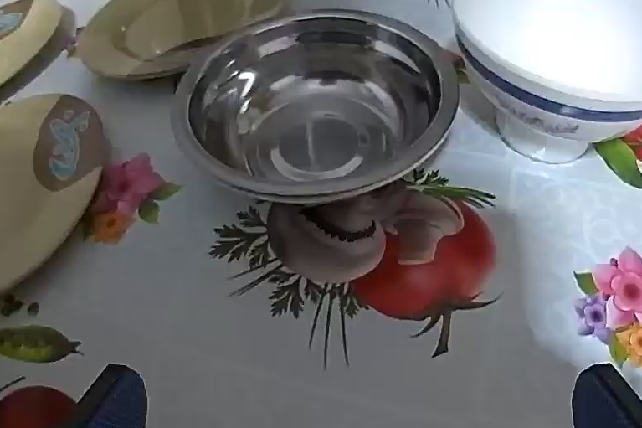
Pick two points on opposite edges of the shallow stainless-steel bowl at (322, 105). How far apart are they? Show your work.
Physical size ≈ 12.7 cm
Opposite edges: (174, 133), (456, 80)
Size in the image = √((456 − 174)² + (133 − 80)²) = 287 px
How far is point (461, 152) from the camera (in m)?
0.250
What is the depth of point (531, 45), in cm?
24.2
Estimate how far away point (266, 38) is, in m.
0.258
